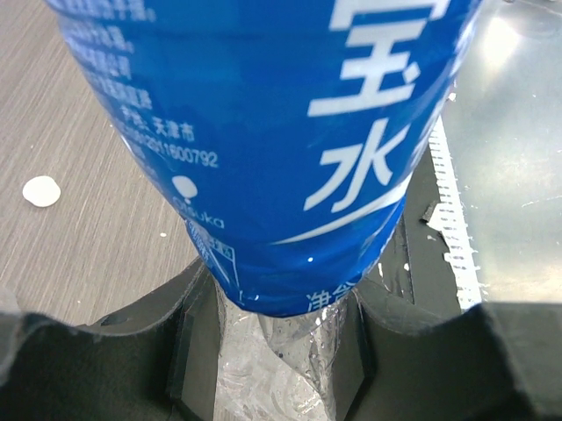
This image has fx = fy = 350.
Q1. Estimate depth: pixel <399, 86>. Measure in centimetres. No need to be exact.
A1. 5 cm.

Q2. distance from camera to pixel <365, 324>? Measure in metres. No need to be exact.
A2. 0.07 m.

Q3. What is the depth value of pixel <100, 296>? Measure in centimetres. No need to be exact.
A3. 32 cm.

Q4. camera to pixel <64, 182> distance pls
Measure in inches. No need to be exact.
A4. 15 in.

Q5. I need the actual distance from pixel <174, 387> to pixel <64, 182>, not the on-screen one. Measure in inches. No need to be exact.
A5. 15 in.

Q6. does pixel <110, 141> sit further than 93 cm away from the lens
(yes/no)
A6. No.

